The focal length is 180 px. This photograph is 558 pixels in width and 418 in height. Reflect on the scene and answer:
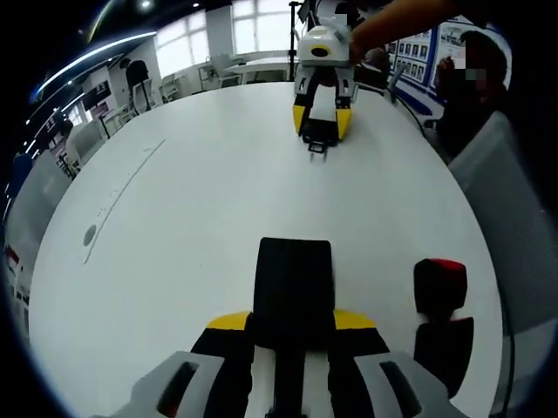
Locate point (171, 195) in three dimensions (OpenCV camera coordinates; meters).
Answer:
(-0.152, -0.035, 0.204)

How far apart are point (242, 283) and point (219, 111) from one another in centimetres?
40.9

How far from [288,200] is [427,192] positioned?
19.0cm

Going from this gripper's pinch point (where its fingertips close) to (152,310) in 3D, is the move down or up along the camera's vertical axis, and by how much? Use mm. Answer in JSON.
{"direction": "down", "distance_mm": 23}

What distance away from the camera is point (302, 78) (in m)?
0.23

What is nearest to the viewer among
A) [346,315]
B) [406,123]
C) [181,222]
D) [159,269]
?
[346,315]

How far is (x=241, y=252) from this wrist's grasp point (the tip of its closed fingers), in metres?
0.07

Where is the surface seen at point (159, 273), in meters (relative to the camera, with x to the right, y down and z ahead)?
(-0.125, 0.050, 0.144)

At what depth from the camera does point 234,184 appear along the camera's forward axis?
0.21m

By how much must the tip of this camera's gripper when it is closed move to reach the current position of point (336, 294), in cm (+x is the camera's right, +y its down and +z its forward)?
(3.5, -0.2, 1.8)

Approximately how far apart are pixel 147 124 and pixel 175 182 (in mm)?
476

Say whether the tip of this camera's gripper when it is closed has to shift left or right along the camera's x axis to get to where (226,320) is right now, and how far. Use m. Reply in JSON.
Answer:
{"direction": "left", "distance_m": 0.038}

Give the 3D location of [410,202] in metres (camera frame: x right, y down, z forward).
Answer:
(0.146, -0.024, 0.186)

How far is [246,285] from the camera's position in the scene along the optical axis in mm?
140

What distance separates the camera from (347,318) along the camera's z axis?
0.09m

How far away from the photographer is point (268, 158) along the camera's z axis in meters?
0.23

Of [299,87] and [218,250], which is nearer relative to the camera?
[218,250]

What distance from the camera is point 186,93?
261.2cm

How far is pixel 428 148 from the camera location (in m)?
0.27

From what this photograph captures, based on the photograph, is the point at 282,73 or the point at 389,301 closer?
the point at 389,301

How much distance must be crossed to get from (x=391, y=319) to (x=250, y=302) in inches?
4.52

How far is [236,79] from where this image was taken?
1.51 metres

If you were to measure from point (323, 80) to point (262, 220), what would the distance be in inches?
10.92

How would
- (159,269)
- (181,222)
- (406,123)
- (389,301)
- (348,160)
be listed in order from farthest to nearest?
(406,123) → (348,160) → (181,222) → (159,269) → (389,301)

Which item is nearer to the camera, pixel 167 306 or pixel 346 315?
pixel 346 315

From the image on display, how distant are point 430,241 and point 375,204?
76 mm

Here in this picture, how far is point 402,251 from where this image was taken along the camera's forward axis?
0.496 ft
